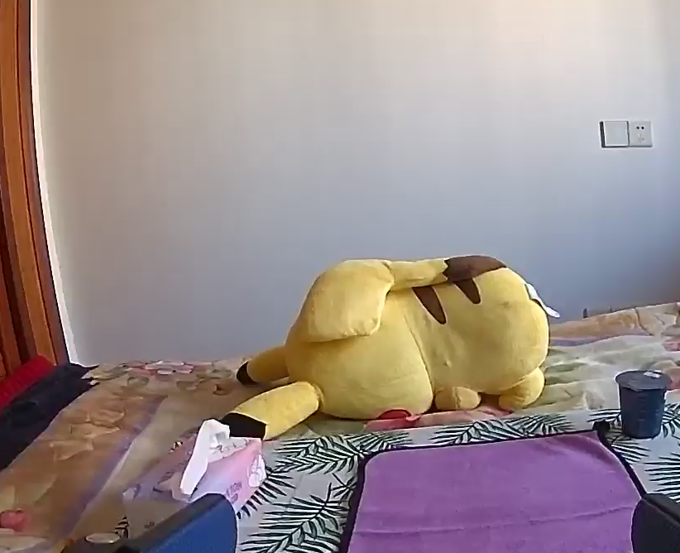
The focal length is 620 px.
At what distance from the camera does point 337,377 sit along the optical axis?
0.815m

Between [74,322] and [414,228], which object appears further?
[74,322]

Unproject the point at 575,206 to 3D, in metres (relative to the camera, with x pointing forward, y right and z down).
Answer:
(1.755, 0.699, -0.223)

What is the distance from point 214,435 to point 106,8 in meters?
1.750

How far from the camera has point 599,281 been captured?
1.780 meters

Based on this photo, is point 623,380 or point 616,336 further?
point 616,336

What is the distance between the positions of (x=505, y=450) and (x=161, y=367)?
716 millimetres

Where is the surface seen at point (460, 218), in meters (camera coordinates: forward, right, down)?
(1.807, 0.354, -0.176)

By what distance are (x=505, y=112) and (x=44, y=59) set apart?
1543 millimetres

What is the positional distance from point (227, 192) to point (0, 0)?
1.030 m

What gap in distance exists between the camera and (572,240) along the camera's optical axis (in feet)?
5.814

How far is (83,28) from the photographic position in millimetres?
1840

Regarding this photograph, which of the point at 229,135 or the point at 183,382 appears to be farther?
the point at 229,135

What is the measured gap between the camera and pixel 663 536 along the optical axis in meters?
0.102

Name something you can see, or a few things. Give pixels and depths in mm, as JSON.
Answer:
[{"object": "yellow plush toy", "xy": [425, 355], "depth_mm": 836}, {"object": "purple towel", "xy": [491, 512], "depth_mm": 513}, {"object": "tissue box", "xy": [222, 467], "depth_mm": 574}, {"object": "dark blue cup", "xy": [642, 405], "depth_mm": 613}]

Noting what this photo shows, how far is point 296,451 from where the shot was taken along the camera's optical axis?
71.3cm

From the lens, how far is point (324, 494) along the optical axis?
597 millimetres

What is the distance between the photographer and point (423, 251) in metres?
1.836
